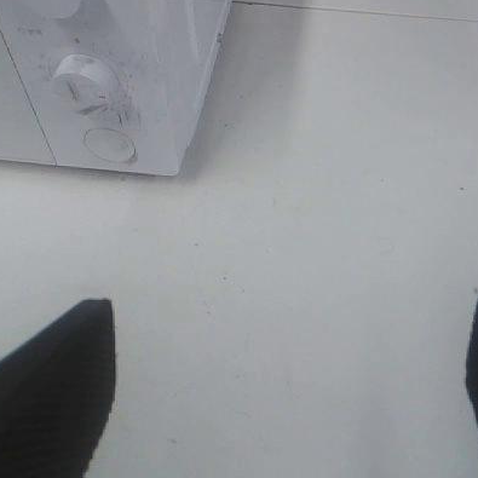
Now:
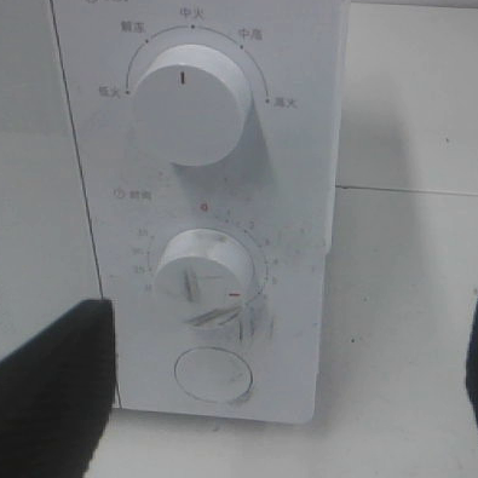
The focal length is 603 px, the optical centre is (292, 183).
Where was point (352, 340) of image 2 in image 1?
[226, 126]
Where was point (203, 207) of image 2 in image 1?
[76, 40]
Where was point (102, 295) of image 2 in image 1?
[27, 95]
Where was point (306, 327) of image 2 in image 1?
[160, 116]
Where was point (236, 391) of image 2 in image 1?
[126, 155]
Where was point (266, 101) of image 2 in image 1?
out of view
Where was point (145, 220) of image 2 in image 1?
[42, 48]
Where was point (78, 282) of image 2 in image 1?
[9, 85]
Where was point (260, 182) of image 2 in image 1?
[108, 25]
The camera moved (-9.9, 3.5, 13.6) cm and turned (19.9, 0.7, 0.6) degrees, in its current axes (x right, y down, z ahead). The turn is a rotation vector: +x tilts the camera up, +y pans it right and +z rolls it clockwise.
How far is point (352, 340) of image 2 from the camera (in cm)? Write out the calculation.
Match in image 1: (226, 126)
Lens distortion: small
Corrected for the turn = (226, 126) rotated by (-19.9, -0.7, -0.6) degrees = (217, 340)
Shift in x = 217 - 352 = -135 px
Pixels from centre = 217 - 292 = -75 px
Depth = (focal length * move right - pixels from centre * move ahead) / shift = (603 * (-9.9) - (-75) * 13.6) / (-135) = (-5969.7 - (-1020)) / (-135) = -4949.7 / (-135) = 36.7 cm
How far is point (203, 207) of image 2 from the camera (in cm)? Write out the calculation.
Match in image 1: (76, 40)
Lens distortion: small
Corrected for the turn = (76, 40) rotated by (-19.9, -0.7, -0.6) degrees = (72, 254)
Shift in x = 72 - 203 = -131 px
Pixels from centre = 72 - 292 = -220 px
Depth = (focal length * move right - pixels from centre * move ahead) / shift = (603 * (-9.9) - (-220) * 13.6) / (-131) = (-5969.7 - (-2992)) / (-131) = -2977.7 / (-131) = 22.7 cm
